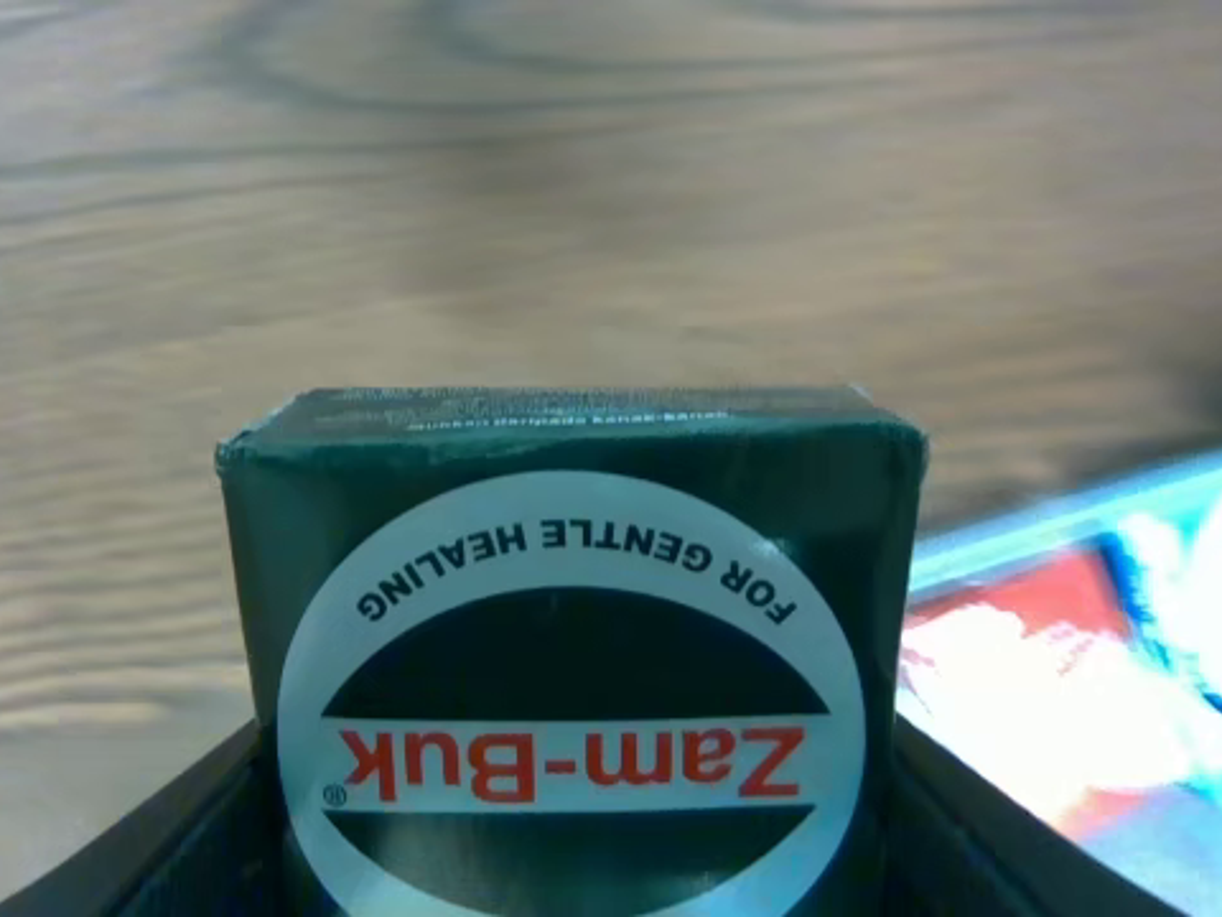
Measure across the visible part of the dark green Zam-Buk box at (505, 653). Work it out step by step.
Real span ≈ 5.7 cm
Edge pixels: (248, 653), (894, 653)
Span in pixels = 894 - 248 = 646 px
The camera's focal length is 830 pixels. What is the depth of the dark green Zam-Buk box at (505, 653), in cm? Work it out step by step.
Depth = focal length * real span / span in pixels = 830 * 5.7 / 646 = 7.3 cm
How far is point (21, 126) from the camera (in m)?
0.333
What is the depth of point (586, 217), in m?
0.328
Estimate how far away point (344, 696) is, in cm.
7.2
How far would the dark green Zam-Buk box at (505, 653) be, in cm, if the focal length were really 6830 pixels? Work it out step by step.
Depth = focal length * real span / span in pixels = 6830 * 5.7 / 646 = 60.3 cm
